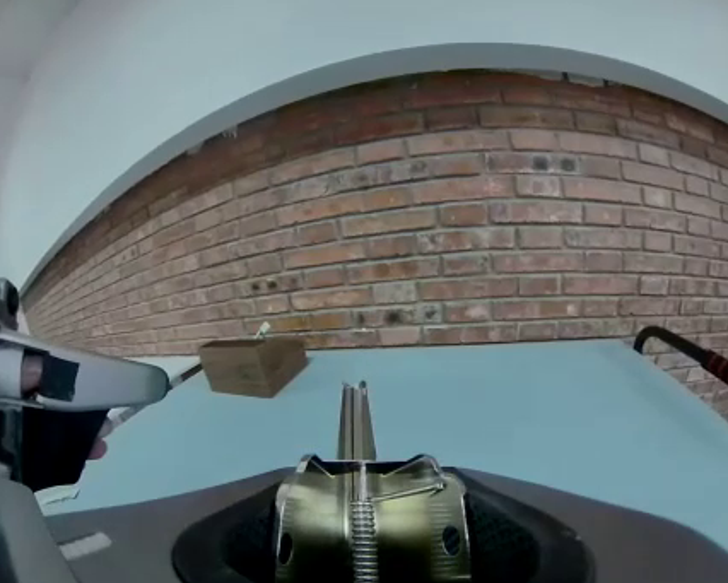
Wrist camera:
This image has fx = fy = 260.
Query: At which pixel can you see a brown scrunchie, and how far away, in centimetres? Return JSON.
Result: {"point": null, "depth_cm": null}
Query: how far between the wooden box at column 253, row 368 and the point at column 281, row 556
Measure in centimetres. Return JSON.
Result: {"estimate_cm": 46.9}
